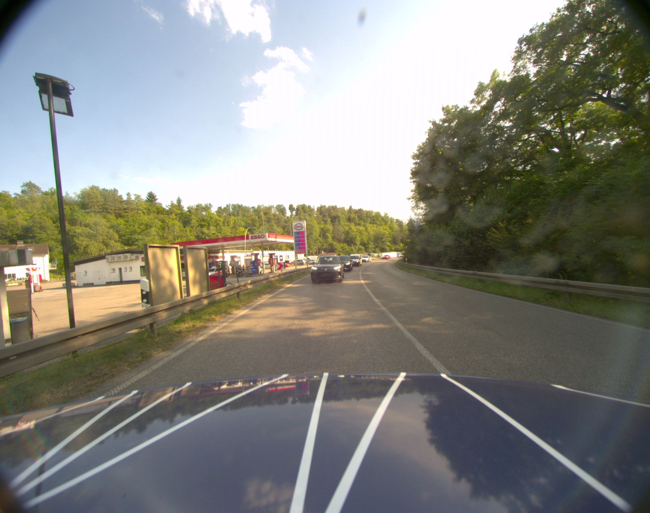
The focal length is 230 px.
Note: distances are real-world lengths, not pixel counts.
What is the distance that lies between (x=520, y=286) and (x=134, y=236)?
100 m

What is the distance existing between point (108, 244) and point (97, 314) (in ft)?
243

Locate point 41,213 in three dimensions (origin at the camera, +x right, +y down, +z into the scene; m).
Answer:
(-92.59, -14.76, 74.16)

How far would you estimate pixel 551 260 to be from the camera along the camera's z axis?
28.9ft

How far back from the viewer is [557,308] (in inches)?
250

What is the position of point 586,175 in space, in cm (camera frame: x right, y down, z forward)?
(1544, -494, 1354)

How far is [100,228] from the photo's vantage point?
6201 centimetres

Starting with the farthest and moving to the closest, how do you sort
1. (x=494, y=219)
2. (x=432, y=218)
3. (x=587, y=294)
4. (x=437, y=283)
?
(x=432, y=218)
(x=494, y=219)
(x=437, y=283)
(x=587, y=294)

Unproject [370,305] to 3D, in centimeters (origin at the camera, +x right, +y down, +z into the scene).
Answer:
(146, 153, 755)

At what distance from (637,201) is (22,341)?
16780mm

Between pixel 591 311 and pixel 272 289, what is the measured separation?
435 inches

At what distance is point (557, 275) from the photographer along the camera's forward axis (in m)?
8.71

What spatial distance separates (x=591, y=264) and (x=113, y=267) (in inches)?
1856

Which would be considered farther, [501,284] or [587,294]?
[501,284]

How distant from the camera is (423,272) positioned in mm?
18056

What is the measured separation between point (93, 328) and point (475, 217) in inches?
803

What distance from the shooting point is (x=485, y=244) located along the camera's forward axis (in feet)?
45.8

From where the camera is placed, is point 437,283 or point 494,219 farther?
point 494,219

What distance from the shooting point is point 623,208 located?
6.57m

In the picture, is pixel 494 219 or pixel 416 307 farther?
pixel 494 219

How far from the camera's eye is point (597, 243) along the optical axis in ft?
24.2

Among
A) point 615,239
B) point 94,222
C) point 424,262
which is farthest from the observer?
point 94,222

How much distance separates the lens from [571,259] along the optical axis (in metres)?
8.54
